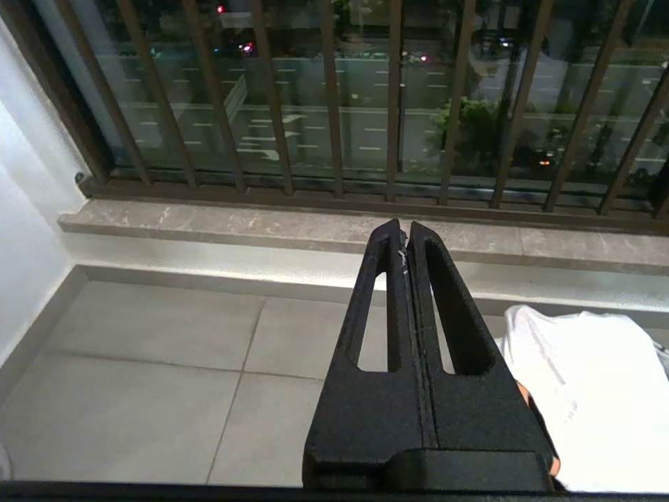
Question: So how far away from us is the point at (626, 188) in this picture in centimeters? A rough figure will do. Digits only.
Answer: 103

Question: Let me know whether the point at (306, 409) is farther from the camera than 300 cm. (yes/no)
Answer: No

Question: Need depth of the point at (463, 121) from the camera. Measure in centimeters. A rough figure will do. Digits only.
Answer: 95

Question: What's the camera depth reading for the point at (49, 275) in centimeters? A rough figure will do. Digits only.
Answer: 131

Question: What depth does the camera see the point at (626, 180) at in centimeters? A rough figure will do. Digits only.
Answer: 101

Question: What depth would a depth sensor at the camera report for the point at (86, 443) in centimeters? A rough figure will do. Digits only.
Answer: 111

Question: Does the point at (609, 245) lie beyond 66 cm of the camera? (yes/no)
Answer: Yes

